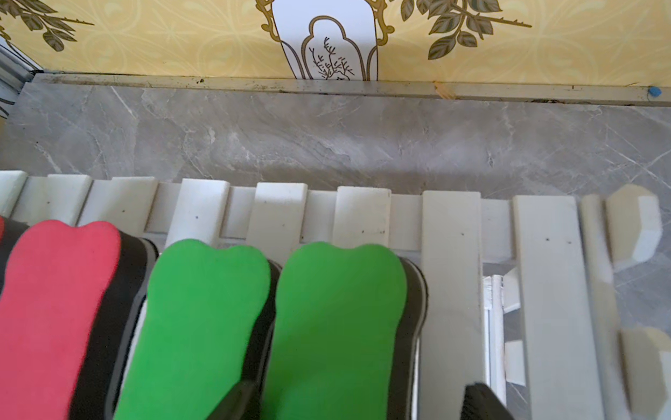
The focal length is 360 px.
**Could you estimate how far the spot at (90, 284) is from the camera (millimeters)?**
113

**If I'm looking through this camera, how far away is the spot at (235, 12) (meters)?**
0.439

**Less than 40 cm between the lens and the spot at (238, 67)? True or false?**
false

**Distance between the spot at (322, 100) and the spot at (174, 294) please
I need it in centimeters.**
41.4

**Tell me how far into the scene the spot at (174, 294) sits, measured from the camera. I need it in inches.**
4.3

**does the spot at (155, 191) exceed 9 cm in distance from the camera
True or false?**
true

